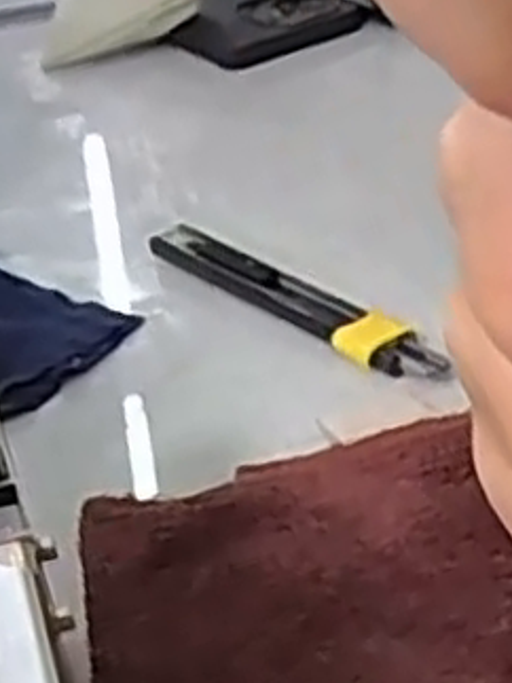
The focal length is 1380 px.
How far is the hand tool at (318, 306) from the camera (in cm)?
43.6
